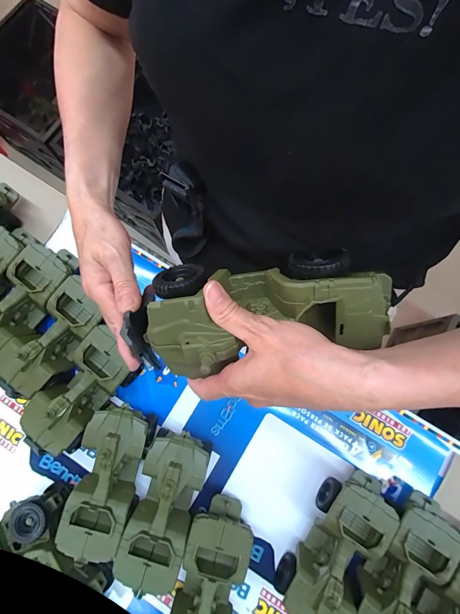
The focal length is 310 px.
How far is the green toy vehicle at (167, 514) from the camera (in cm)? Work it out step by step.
Endpoints: (186, 434), (138, 595)
Physical size ≈ 22.3 cm
Size in pixels = √((186 - 138)² + (595 - 434)²) = 168 px
Distance = focal length · physical size / size in pixels = 310 · 22.3 / 168 = 41.1 cm
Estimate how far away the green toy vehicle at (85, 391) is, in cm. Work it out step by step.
Endpoints: (115, 341), (28, 439)
Physical size ≈ 18.5 cm
Size in pixels = √((115 - 28)² + (439 - 341)²) = 131 px
Distance = focal length · physical size / size in pixels = 310 · 18.5 / 131 = 43.8 cm
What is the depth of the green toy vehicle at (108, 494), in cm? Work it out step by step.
Endpoints: (125, 407), (81, 563)
Physical size ≈ 21.9 cm
Size in pixels = √((125 - 81)² + (563 - 407)²) = 162 px
Distance = focal length · physical size / size in pixels = 310 · 21.9 / 162 = 41.9 cm
